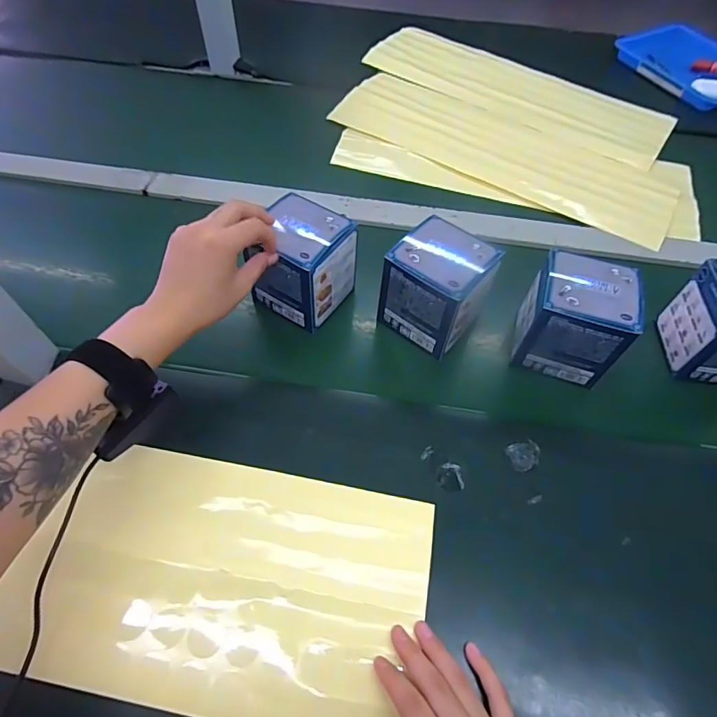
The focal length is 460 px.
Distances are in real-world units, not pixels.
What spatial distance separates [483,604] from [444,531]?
0.06m

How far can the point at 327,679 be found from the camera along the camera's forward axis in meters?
0.31

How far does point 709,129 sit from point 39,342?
3.427 feet

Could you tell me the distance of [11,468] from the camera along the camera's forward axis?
24.9 cm

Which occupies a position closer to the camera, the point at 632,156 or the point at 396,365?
the point at 396,365

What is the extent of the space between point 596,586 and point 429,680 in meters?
0.15

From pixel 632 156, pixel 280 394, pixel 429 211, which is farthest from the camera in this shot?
pixel 632 156

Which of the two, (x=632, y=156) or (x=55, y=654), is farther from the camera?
(x=632, y=156)

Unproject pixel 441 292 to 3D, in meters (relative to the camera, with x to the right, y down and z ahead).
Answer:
(0.073, -0.058, 0.396)

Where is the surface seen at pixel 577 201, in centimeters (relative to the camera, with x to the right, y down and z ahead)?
(29.4, -21.0, 60.9)

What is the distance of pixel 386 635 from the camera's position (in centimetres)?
32.3

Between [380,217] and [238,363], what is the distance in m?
0.26

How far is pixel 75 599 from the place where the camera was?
32.3 centimetres

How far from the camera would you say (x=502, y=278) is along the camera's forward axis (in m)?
0.52

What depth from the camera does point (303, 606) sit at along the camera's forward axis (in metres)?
0.33

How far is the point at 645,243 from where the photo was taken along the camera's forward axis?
569 millimetres

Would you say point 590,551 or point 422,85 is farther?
point 422,85

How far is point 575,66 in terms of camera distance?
0.85 m

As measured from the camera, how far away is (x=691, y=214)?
595mm

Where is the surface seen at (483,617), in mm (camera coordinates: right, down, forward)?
(91, 189, 331)

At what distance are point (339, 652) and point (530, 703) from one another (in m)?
0.13

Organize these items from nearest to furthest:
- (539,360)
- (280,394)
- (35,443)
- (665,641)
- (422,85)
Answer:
(35,443) < (665,641) < (539,360) < (280,394) < (422,85)

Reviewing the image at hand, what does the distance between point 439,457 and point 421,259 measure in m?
0.18
